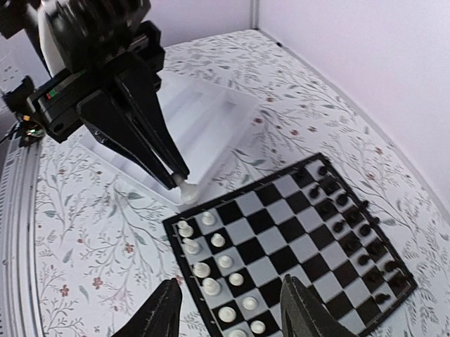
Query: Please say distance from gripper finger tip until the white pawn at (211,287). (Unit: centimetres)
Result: 19.9 cm
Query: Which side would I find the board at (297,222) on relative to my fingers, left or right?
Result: right
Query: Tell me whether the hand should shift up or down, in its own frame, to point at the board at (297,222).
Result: down
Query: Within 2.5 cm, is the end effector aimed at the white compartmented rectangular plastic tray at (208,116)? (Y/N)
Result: N
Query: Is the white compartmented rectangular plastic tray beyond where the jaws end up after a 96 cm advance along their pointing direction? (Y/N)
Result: N
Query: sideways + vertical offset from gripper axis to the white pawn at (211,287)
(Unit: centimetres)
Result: 1.8 cm to the left; 16.0 cm down
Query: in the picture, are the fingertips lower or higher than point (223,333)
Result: higher
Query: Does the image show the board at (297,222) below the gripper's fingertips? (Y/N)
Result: N
